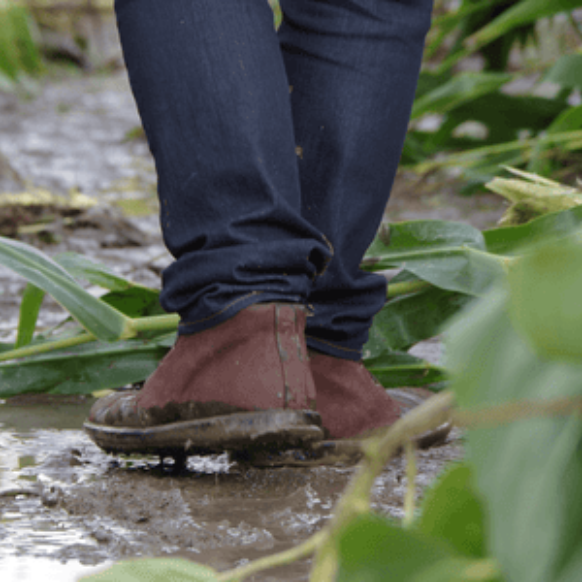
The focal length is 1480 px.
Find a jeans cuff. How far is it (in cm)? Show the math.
Location: (231, 311)
Opposite edges: (179, 326), (301, 297)
Apparent span = √((301 - 179)² + (326 - 297)²) = 125 px
Real span ≈ 13.8 cm
Distance from the camera = focal length · real span / apparent span = 1480 · 13.8 / 125 = 163.4 cm
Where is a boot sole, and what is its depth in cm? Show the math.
Location: (214, 435)
Opposite edges: (94, 441), (323, 429)
Apparent span = √((323 - 94)² + (441 - 429)²) = 229 px
Real span ≈ 24.3 cm
Distance from the camera = focal length · real span / apparent span = 1480 · 24.3 / 229 = 157.0 cm
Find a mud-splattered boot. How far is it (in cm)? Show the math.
Location: (220, 392)
Opposite edges: (92, 437), (307, 361)
Apparent span = √((307 - 92)² + (437 - 361)²) = 228 px
Real span ≈ 24.5 cm
Distance from the camera = focal length · real span / apparent span = 1480 · 24.5 / 228 = 159.0 cm
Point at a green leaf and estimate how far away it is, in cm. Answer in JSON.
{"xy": [30, 375], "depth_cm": 193.1}
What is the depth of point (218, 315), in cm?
159.0
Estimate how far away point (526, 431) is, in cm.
82.9
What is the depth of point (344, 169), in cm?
169.9
